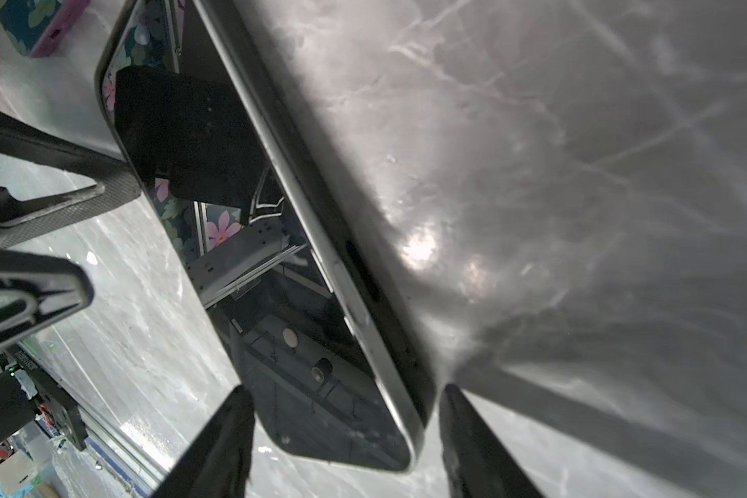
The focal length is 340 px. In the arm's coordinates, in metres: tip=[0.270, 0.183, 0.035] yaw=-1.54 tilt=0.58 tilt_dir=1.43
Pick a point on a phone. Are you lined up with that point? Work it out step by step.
Phone: pixel (300, 314)
Where the gripper would land: (349, 381)
Gap right in the picture ≈ -0.018 m
Gap up in the picture ≈ 0.014 m
Picture right, in the arm's axes = (cos(yaw), sin(yaw)) = (cos(-1.54), sin(-1.54)) = (0.031, -1.000)
Picture up, in the arm's axes = (-sin(yaw), cos(yaw)) = (1.000, 0.031)
Move = gap right × picture right + gap up × picture up = -0.018 × (0.031, -1.000) + 0.014 × (1.000, 0.031) = (0.013, 0.018) m
Target = tip + move = (0.270, 0.183) + (0.013, 0.018) = (0.283, 0.201) m
Distance to move = √(0.013² + 0.018²) = 0.022 m
Lined up (within 0.02 m)? 0.022 ≥ 0.02, so no
